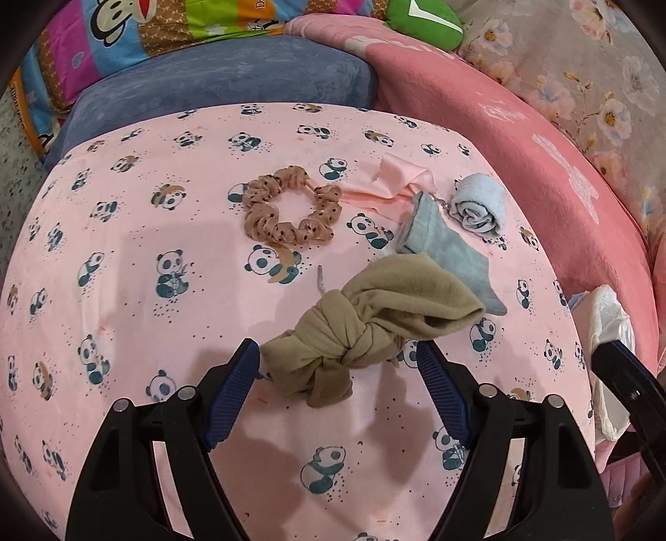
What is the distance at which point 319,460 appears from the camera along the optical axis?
0.370 feet

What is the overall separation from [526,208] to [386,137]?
0.302 metres

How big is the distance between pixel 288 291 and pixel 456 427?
120mm

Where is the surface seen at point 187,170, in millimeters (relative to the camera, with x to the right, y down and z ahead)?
(-136, -92, 187)

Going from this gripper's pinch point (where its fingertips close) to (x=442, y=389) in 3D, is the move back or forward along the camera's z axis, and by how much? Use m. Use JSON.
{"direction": "back", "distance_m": 0.046}

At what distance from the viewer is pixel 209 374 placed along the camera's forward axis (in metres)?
0.082

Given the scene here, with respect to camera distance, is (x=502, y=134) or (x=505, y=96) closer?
(x=502, y=134)

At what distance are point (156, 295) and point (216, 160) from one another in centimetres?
13.3

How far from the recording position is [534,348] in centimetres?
17.4

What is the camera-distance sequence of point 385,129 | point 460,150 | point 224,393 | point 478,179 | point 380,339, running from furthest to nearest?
point 460,150, point 385,129, point 478,179, point 380,339, point 224,393

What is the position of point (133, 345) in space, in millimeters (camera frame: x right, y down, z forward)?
(-127, 45, 116)

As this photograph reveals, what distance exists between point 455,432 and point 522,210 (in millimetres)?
457

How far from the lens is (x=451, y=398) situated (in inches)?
3.00

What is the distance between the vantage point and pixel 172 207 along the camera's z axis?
16.7cm

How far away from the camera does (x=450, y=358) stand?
0.156 meters

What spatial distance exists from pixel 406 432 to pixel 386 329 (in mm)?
74

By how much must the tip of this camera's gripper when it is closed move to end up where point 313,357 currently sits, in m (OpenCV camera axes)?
(-0.011, 0.004, -0.018)

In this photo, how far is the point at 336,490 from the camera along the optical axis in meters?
0.105

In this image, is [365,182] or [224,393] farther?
[365,182]

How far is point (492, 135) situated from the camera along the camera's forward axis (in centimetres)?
35.0

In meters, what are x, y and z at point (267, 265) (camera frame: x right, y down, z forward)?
(-0.046, -0.005, 0.160)

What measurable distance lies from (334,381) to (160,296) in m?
0.119

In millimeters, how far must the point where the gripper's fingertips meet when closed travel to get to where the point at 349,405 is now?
40

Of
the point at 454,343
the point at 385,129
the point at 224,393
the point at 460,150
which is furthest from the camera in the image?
the point at 460,150

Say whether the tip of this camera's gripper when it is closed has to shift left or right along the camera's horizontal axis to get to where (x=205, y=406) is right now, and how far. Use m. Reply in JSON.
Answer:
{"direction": "left", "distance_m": 0.043}

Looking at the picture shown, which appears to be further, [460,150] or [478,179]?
[460,150]

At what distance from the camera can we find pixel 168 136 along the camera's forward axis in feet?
0.686
